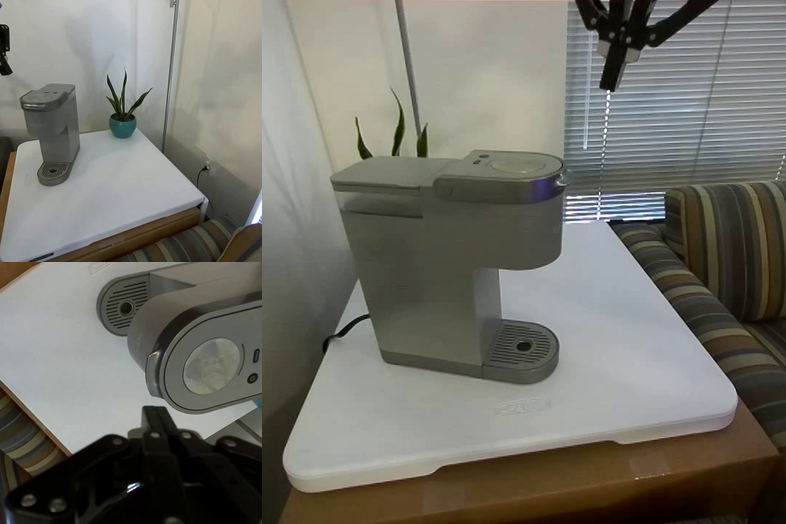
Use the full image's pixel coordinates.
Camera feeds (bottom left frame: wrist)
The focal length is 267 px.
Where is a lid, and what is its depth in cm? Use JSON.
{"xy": [214, 364], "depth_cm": 26.5}
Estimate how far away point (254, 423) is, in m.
0.943
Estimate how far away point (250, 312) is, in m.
0.251
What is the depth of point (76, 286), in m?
0.494
